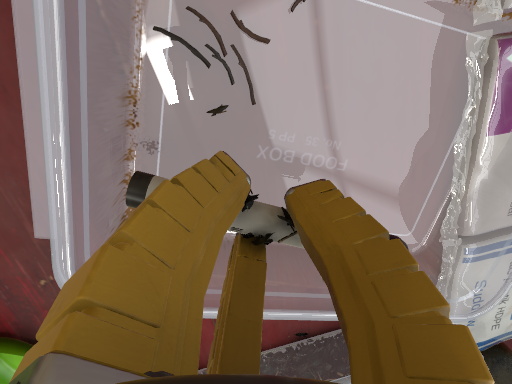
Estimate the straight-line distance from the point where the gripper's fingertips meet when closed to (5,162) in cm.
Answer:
16.2

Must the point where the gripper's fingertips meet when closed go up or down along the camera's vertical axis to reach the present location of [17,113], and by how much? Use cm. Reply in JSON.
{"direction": "up", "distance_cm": 5.4}

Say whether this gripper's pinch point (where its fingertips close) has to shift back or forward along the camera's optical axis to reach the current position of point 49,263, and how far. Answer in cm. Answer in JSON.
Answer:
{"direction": "forward", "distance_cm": 6.9}

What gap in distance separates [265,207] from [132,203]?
2.34 inches

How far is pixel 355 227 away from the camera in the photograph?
95 millimetres

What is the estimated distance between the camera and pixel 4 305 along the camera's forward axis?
0.212 m

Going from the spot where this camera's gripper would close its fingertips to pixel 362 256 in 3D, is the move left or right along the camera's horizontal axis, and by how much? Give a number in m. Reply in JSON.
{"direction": "right", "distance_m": 0.029}

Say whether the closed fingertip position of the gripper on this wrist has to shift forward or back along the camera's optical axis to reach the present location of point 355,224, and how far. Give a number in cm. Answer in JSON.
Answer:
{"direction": "back", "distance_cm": 3.9}

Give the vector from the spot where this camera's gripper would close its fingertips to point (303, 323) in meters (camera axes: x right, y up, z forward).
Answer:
(0.043, -0.118, 0.137)

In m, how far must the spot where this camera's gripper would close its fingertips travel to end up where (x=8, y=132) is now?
0.158

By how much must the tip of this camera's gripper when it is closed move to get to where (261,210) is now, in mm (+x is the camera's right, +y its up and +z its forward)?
(0, 0, -4)

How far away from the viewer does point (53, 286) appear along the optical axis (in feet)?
0.698

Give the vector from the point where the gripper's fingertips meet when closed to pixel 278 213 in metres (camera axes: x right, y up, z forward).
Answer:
(0.008, -0.002, -0.003)

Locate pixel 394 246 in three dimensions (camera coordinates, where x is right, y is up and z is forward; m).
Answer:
(0.041, -0.016, 0.084)

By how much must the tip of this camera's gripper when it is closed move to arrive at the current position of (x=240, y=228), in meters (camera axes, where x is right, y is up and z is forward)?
(-0.010, -0.008, -0.005)

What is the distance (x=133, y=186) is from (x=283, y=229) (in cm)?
6.9

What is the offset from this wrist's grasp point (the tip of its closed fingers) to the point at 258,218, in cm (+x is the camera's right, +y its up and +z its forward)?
(-0.2, -0.4, -0.6)

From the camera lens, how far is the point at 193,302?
61mm

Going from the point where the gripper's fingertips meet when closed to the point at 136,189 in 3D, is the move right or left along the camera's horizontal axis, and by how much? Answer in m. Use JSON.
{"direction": "left", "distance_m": 0.054}
